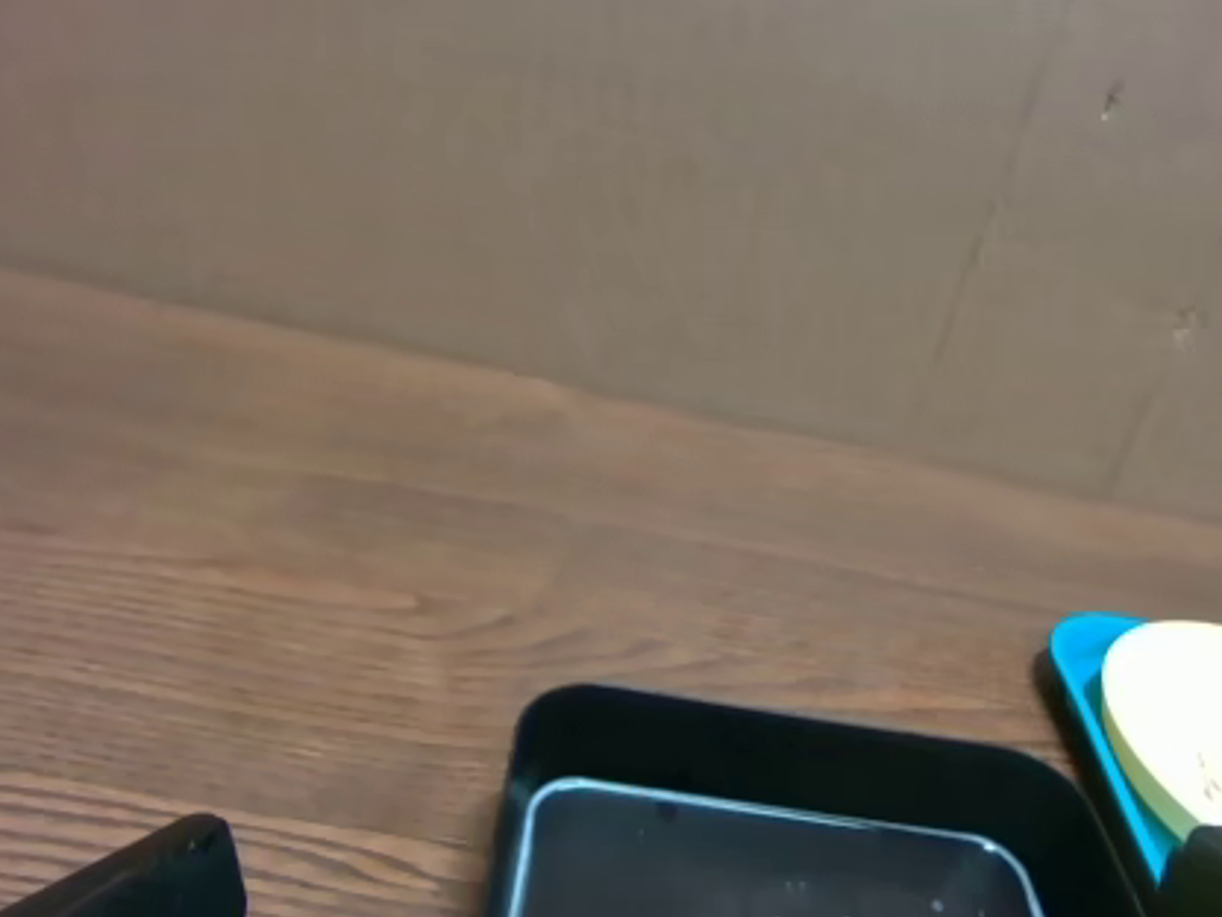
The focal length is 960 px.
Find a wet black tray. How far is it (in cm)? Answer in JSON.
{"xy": [791, 886], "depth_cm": 30.3}
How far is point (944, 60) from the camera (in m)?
0.520
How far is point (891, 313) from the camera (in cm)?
58.9
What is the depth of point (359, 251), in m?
0.570
